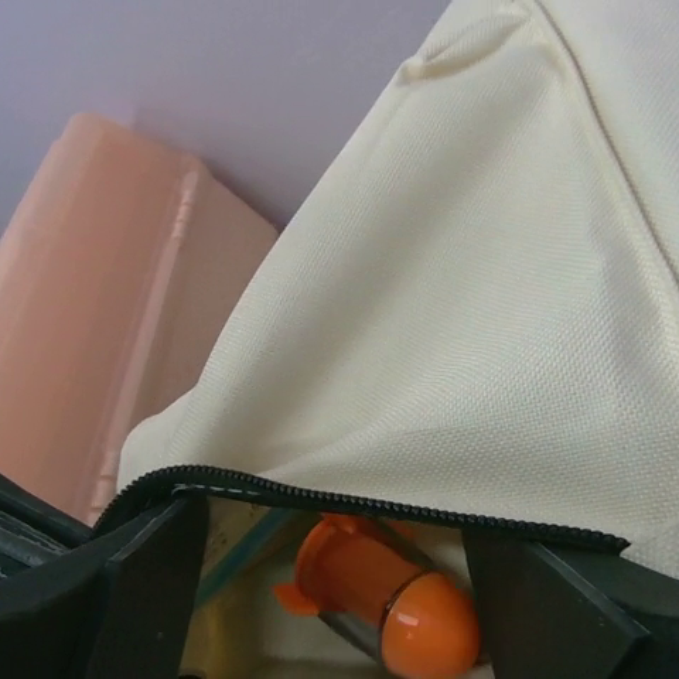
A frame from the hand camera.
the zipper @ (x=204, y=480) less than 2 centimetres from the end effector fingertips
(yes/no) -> no
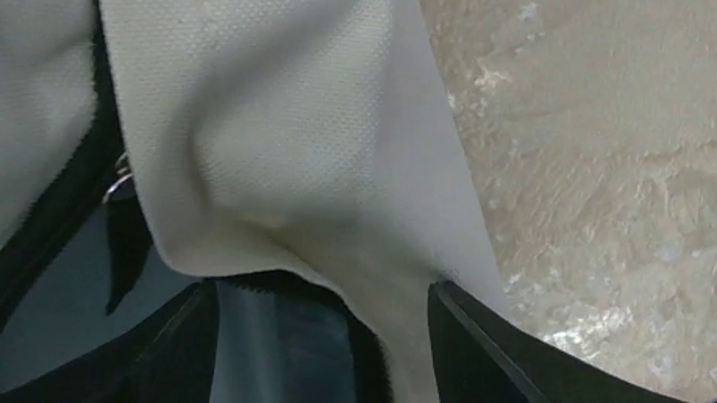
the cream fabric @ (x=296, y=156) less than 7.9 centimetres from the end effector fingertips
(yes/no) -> yes
